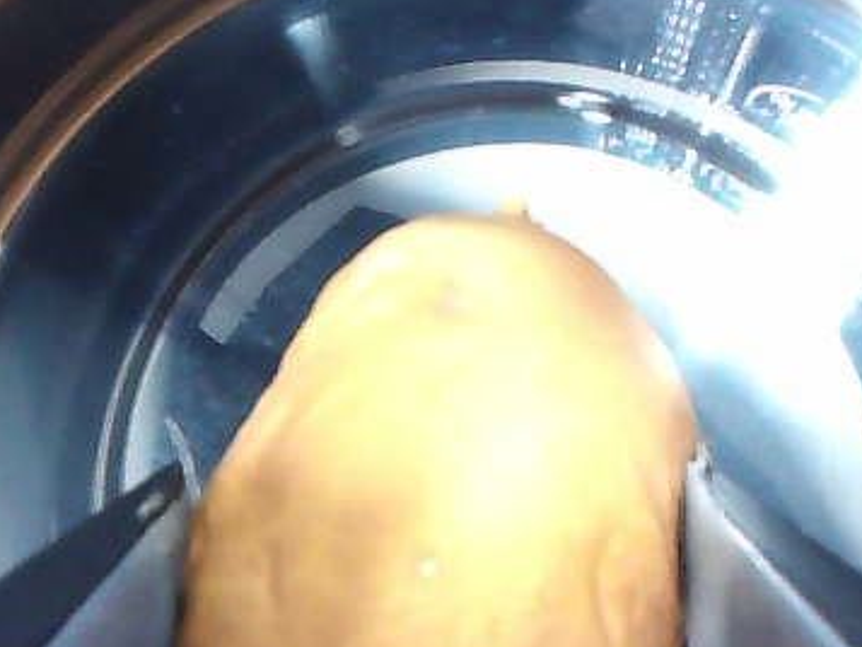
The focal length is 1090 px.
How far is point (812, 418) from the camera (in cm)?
17.8
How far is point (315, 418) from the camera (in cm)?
12.1
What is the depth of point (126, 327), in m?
0.17
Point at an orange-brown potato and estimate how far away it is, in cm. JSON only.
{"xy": [433, 578], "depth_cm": 10.9}
